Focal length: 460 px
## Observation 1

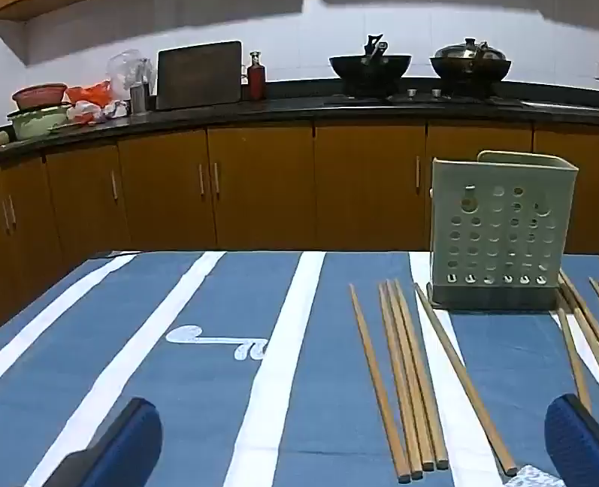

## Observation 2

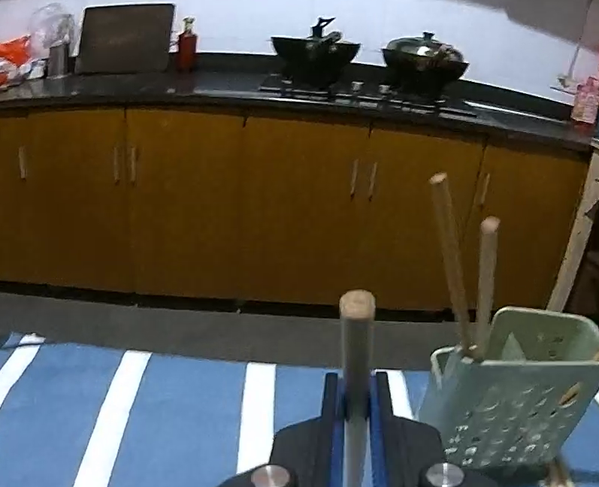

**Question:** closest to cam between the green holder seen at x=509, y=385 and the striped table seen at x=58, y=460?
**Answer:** the green holder

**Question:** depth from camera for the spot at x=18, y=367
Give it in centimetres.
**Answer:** approx. 41 centimetres

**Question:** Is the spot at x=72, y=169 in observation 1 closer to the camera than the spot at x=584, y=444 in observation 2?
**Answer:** no

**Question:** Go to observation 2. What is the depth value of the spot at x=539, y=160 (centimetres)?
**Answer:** approx. 141 centimetres

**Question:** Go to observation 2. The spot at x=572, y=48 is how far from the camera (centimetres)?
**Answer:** approx. 175 centimetres

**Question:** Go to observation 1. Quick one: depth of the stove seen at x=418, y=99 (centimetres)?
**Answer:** approx. 161 centimetres

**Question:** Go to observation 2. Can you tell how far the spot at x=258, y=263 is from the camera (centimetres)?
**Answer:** approx. 159 centimetres

